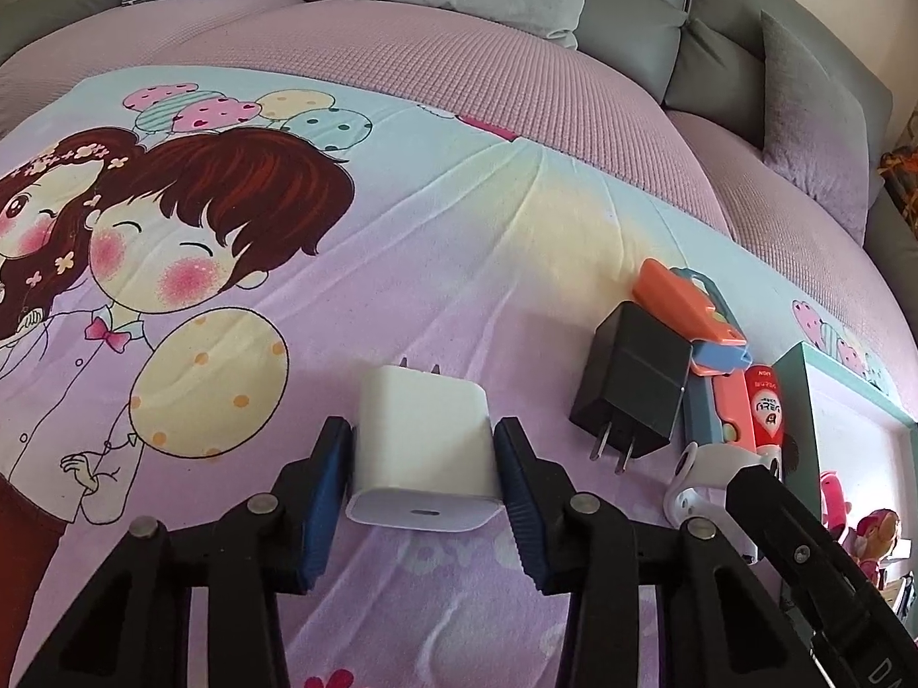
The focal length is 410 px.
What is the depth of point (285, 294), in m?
0.161
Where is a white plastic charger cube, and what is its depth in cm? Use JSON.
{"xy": [425, 470], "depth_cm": 10.0}
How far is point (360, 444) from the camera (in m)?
0.106
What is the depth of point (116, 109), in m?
0.223
